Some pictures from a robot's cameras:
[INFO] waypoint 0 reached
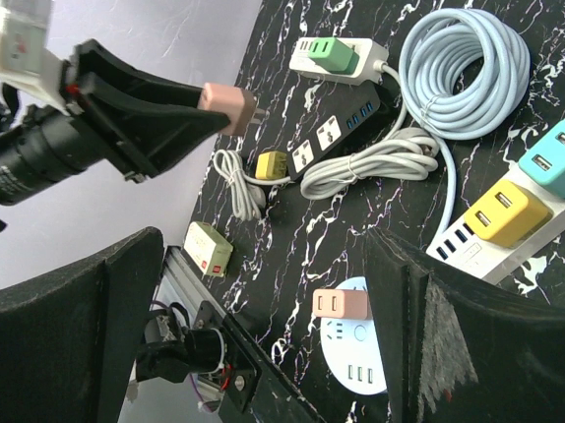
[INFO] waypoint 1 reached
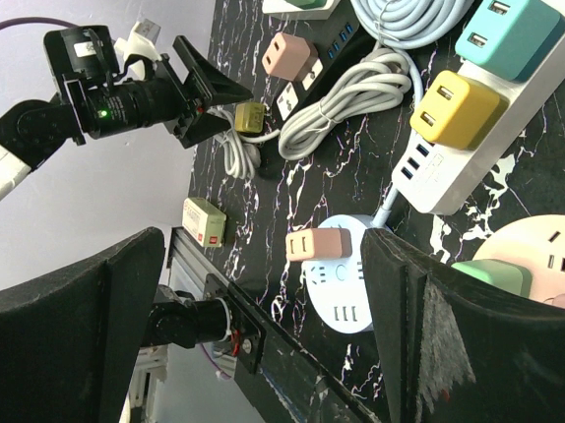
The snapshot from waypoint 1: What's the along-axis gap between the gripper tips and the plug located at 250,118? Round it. About 0.34 meters
